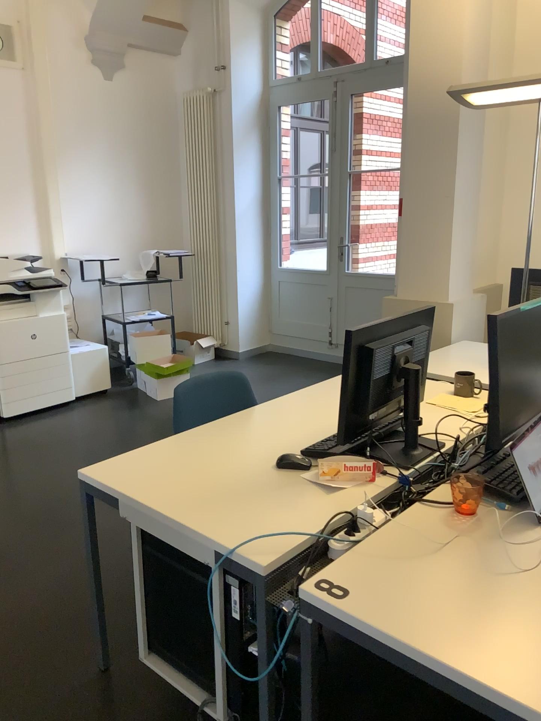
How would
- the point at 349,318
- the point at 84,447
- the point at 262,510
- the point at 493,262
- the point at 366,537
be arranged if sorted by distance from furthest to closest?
the point at 349,318
the point at 493,262
the point at 84,447
the point at 262,510
the point at 366,537

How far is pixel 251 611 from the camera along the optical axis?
151 cm

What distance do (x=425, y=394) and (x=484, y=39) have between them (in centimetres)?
213

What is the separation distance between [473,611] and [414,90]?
306 cm

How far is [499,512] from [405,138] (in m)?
2.67

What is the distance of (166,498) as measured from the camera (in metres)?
1.69

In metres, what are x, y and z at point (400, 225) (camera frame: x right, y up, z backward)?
(0.81, 0.79, -3.73)

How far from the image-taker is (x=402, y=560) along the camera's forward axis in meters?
1.37

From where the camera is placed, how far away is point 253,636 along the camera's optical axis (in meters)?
1.53

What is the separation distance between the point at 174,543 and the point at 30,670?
2.96 feet

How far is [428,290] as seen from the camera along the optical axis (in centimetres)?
365

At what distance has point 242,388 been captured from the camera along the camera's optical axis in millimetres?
2518

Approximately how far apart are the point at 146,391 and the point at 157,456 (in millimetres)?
3074

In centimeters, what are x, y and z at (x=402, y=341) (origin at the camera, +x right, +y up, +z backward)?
(42, 4, -189)

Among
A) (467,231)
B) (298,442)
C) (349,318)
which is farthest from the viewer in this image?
(349,318)

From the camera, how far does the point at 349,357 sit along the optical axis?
5.88 ft

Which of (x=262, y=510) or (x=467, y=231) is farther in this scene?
(x=467, y=231)

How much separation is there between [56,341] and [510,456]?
3.85 m

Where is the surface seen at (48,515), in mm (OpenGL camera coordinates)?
(-1121, -825, -3041)

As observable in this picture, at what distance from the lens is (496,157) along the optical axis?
4137mm

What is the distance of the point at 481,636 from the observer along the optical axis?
3.69 feet

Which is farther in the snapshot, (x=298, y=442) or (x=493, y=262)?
(x=493, y=262)

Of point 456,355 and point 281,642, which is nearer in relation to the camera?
point 281,642
